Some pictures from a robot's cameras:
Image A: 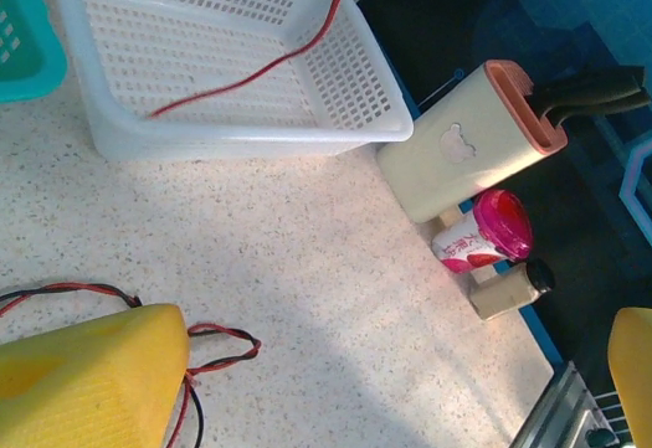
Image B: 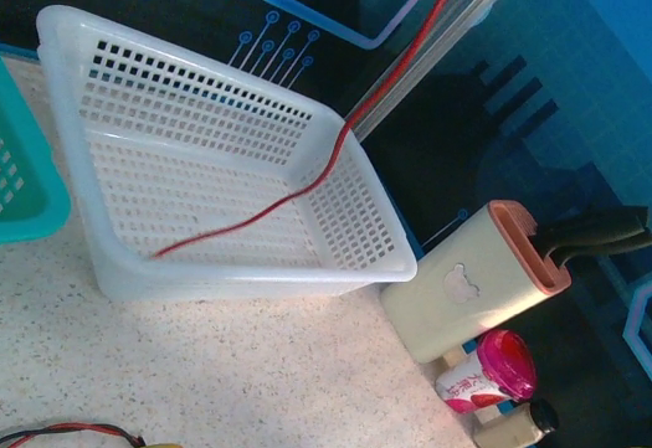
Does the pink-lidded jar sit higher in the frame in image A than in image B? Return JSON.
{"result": "yes"}
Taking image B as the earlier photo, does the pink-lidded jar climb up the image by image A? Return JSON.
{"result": "yes"}
